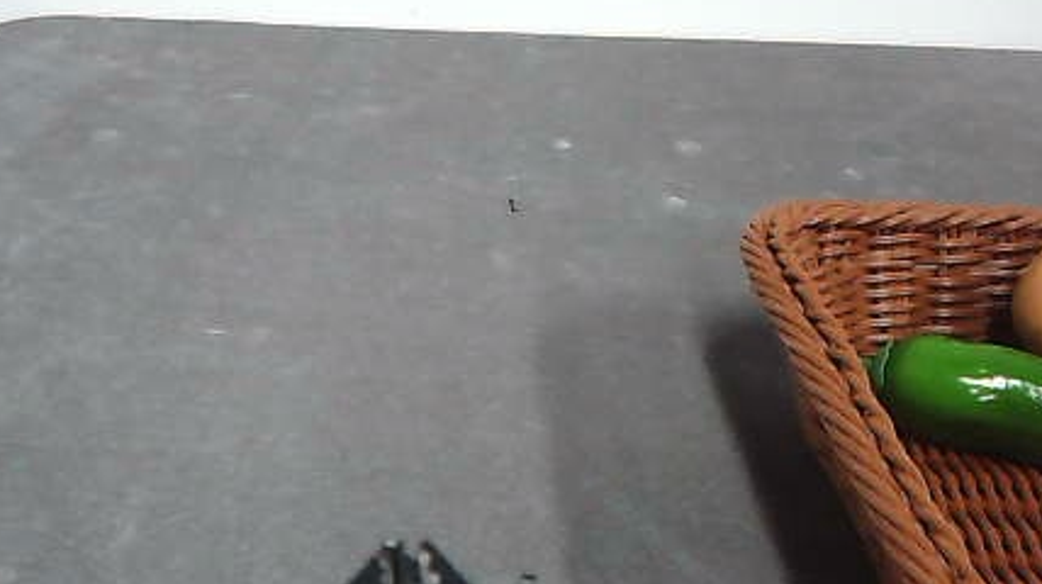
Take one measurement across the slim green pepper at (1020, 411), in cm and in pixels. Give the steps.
Actual span ≈ 3.1 cm
Opposite edges: (1009, 458), (1035, 357)
Span in pixels = sqrt((1035 - 1009)^2 + (458 - 357)^2) = 104 px
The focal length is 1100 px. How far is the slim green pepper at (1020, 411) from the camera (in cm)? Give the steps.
Depth = focal length * actual span / span in pixels = 1100 * 3.1 / 104 = 32.8 cm
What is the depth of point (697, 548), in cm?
32.2
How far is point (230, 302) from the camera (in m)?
0.438
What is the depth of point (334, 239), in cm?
48.6
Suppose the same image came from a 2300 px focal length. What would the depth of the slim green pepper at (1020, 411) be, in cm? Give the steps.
Depth = focal length * actual span / span in pixels = 2300 * 3.1 / 104 = 68.6 cm
